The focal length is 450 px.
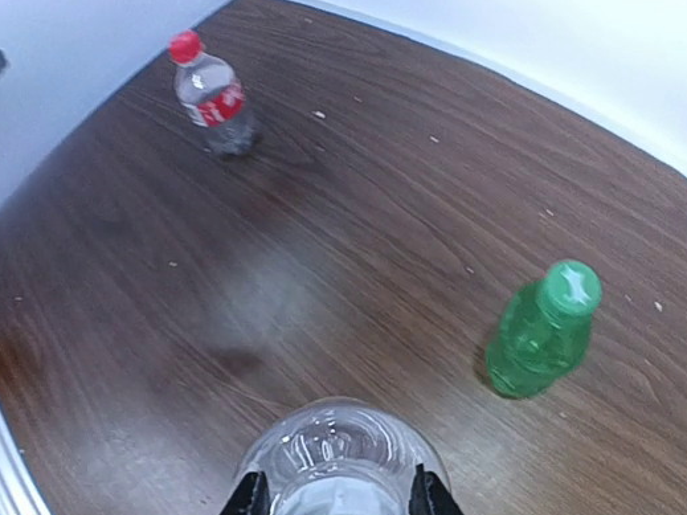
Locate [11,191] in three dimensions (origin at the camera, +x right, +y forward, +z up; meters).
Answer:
(-0.560, 0.609, 0.112)

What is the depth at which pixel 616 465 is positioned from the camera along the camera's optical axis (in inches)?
11.24

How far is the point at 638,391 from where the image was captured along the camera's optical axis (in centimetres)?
30.7

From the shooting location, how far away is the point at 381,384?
0.36 metres

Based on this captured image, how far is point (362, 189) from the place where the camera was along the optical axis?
447 mm

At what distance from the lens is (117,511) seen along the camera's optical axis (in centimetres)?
33.5

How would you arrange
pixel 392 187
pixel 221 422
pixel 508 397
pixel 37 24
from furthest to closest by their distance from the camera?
pixel 37 24, pixel 392 187, pixel 221 422, pixel 508 397

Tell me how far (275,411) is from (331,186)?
0.23 metres

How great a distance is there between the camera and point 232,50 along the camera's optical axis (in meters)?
0.61

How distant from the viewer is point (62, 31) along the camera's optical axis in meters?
0.54

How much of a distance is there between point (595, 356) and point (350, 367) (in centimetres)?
20.8

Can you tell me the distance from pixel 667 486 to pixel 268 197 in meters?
0.47

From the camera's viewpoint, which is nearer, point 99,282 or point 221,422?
point 221,422

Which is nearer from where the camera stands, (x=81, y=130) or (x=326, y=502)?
(x=326, y=502)

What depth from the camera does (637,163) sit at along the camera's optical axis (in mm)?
402

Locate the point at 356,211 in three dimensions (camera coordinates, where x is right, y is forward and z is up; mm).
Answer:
(13, 436, 45)

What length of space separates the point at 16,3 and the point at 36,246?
366mm

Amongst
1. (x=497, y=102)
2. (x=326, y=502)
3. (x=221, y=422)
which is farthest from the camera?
(x=497, y=102)

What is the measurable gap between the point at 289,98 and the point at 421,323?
0.33 meters

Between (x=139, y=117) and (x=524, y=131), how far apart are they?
510 millimetres

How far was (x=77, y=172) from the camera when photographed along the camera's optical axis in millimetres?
554

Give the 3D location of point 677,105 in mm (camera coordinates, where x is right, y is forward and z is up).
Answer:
(345, 356, 156)

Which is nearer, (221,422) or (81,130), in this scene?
(221,422)
